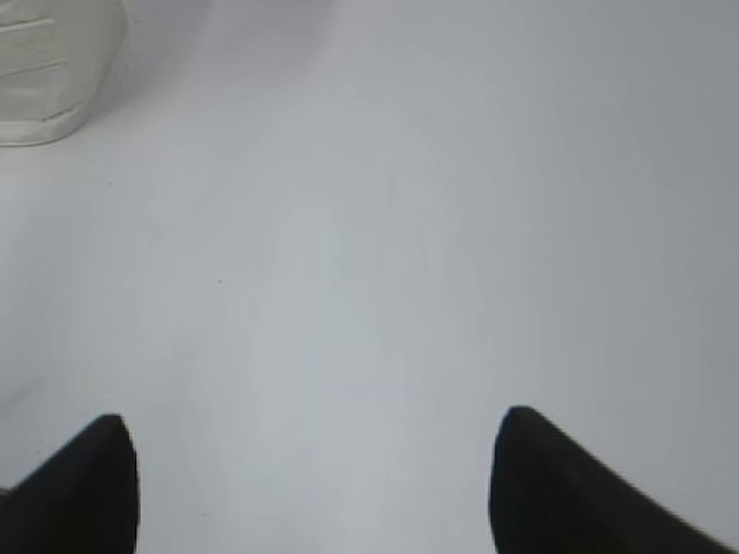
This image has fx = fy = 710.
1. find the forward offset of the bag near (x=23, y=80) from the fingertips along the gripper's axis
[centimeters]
Looking down the gripper's axis, the fingertips are behind the bag near (x=23, y=80) by 29.5 cm.
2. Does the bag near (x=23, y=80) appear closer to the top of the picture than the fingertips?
Yes.
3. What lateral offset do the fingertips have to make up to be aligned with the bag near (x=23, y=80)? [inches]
Measured sideways from the fingers, the position of the bag near (x=23, y=80) is 5.8 in left.
